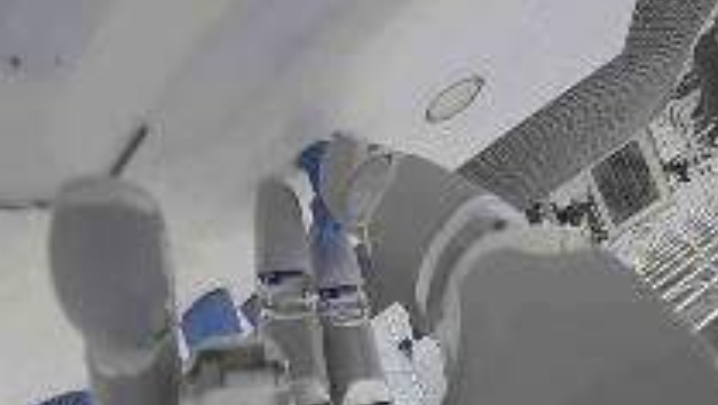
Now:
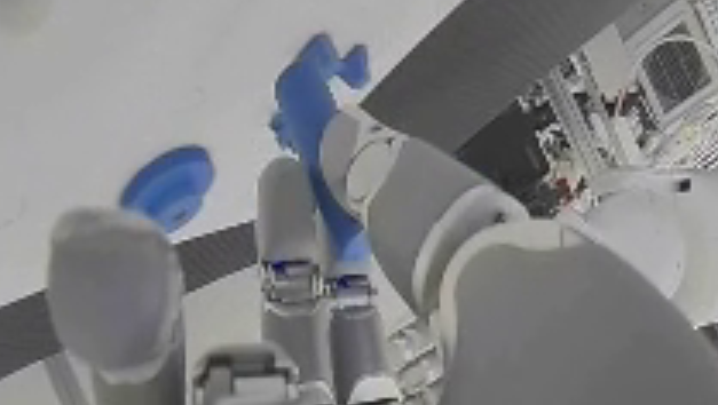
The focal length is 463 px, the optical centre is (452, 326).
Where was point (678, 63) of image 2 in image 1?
[629, 176]
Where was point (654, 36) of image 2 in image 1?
[608, 152]
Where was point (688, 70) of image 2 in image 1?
[639, 183]
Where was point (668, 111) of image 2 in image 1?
[618, 223]
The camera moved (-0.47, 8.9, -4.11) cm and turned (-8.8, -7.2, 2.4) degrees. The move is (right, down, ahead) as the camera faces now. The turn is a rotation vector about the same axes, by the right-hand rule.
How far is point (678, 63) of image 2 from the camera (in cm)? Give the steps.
In image 1: (629, 176)
Lens distortion: too large to triangulate
Estimated depth ≈ 215.3 cm
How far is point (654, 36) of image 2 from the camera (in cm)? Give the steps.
In image 1: (608, 152)
Lens distortion: too large to triangulate
Estimated depth ≈ 205.1 cm
